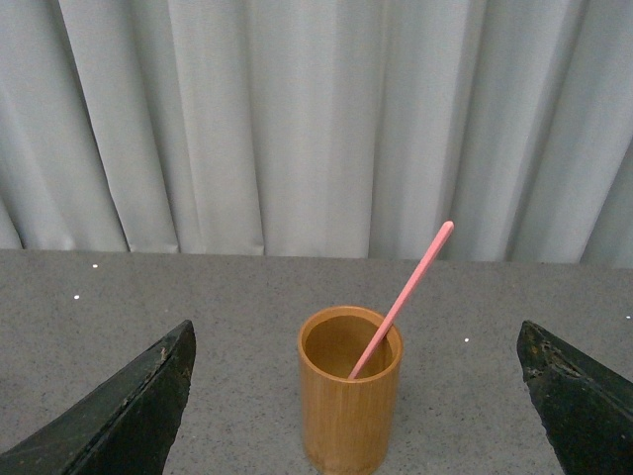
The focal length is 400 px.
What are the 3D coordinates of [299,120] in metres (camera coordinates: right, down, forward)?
(-0.024, -0.168, 0.540)

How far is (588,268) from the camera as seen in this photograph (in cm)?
61.4

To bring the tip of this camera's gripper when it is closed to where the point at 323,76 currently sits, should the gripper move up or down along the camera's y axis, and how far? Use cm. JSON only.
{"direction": "up", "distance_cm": 23.2}

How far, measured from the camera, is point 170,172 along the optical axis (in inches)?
23.33

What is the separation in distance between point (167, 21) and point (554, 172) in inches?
23.23

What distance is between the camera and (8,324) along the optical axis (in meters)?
0.504

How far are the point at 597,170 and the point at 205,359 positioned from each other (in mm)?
590

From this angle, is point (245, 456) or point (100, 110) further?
point (100, 110)

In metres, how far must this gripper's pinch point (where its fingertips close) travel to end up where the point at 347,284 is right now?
0.480

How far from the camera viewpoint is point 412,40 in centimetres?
50.4

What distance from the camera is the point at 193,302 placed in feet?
1.775

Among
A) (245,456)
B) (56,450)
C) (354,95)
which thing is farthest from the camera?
(354,95)

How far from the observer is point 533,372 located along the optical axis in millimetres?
93

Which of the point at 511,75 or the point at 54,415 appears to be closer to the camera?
the point at 54,415

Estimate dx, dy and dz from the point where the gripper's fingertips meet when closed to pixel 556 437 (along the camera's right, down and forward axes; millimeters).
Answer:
(45, 21, -14)

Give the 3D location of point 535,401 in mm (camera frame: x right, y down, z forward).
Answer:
(52, 38, 93)

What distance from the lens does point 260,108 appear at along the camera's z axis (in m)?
0.547

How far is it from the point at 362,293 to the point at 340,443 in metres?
0.267

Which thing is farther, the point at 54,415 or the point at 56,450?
the point at 54,415

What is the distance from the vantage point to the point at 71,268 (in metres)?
0.605

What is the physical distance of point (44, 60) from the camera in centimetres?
49.5

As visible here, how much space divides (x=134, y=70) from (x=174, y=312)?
1.043 feet

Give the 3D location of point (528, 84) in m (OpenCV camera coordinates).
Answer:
(0.281, -0.209, 0.518)

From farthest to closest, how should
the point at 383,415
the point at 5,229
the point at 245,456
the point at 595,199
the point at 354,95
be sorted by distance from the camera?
the point at 5,229
the point at 595,199
the point at 354,95
the point at 245,456
the point at 383,415

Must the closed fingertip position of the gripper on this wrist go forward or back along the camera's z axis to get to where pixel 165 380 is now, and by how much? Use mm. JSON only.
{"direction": "back", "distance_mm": 18}

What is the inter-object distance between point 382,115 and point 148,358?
54.0cm

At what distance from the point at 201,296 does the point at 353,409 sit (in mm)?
326
